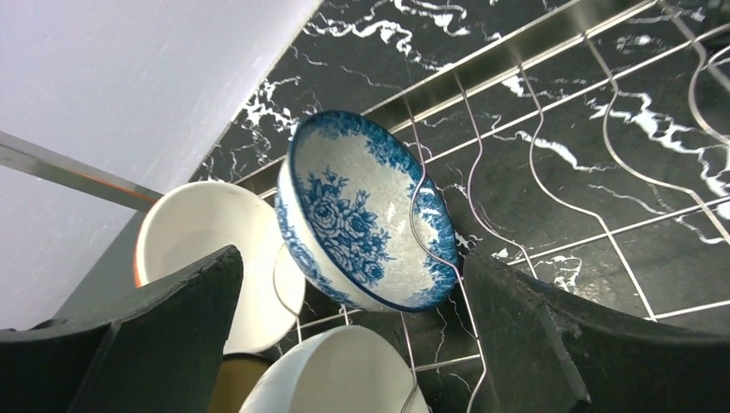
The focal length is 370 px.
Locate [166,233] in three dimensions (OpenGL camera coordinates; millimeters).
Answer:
(-119, -15, -229)

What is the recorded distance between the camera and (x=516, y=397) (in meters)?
0.102

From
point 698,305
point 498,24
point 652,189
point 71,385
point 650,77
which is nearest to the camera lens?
point 71,385

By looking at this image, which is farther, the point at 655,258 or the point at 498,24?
the point at 498,24

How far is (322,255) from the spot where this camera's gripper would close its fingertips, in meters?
0.017

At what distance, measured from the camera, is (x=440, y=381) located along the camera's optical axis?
237 mm

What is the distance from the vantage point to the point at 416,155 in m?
0.310

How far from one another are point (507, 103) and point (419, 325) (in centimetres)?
17.9

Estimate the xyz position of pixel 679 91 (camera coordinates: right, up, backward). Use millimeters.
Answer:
(197, 73, -225)

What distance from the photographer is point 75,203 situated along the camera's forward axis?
447 millimetres

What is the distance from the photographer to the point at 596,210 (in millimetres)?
226

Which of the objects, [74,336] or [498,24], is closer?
[74,336]

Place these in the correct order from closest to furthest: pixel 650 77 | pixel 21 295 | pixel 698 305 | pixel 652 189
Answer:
pixel 698 305 → pixel 652 189 → pixel 650 77 → pixel 21 295

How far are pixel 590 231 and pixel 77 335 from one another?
0.813ft

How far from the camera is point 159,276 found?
0.213 m

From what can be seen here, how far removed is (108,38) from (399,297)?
1.367 ft

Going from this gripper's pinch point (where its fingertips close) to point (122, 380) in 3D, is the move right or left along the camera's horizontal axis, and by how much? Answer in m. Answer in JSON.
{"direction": "left", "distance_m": 0.046}

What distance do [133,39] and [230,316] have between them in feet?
1.326

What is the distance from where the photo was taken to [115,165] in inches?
17.90

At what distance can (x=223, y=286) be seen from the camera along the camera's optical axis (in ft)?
0.426

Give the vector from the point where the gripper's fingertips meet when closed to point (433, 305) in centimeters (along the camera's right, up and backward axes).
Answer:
(4.1, -3.1, -4.1)

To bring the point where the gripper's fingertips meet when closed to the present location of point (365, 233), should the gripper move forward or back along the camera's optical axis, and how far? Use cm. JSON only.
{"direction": "forward", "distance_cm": 7.4}

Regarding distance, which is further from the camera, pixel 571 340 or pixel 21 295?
pixel 21 295

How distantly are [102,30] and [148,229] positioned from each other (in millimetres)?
304

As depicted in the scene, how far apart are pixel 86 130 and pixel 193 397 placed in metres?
0.433

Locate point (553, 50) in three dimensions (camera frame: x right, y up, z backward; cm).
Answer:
(14.9, 12.2, -28.0)

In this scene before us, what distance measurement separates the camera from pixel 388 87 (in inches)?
14.04
